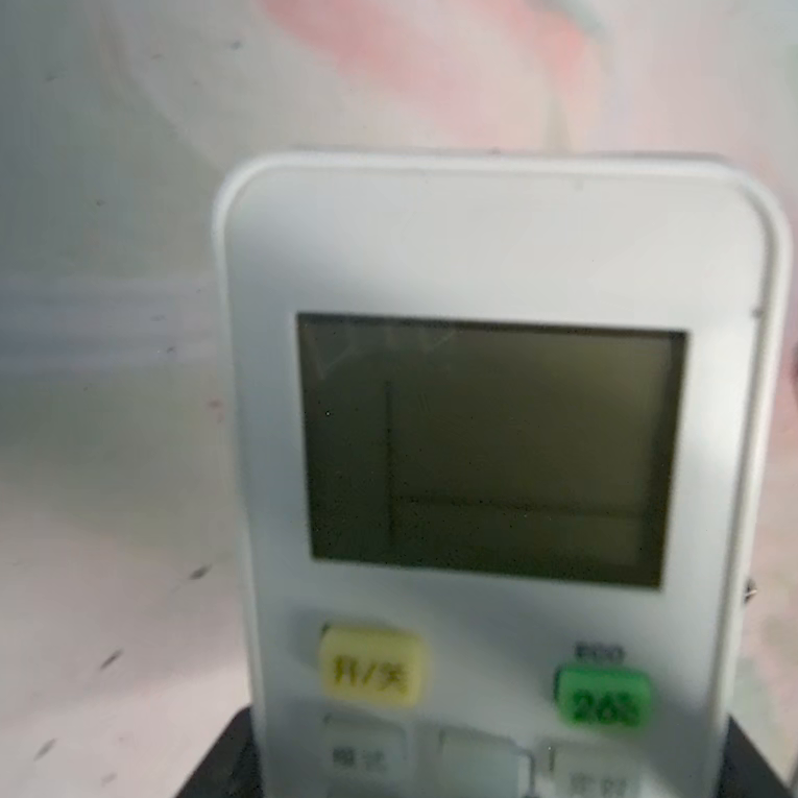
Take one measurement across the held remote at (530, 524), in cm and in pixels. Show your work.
Actual span ≈ 5.2 cm
Edge pixels: (244, 524), (751, 524)
Span in the image = 751 - 244 = 507 px
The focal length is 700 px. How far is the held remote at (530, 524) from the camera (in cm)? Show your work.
Distance = focal length · actual span / span in the image = 700 · 5.2 / 507 = 7.2 cm
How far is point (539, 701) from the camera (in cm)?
7.6
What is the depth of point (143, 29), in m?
0.164
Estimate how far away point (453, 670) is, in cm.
7.6
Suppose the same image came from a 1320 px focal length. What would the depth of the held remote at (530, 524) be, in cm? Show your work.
Distance = focal length · actual span / span in the image = 1320 · 5.2 / 507 = 13.5 cm
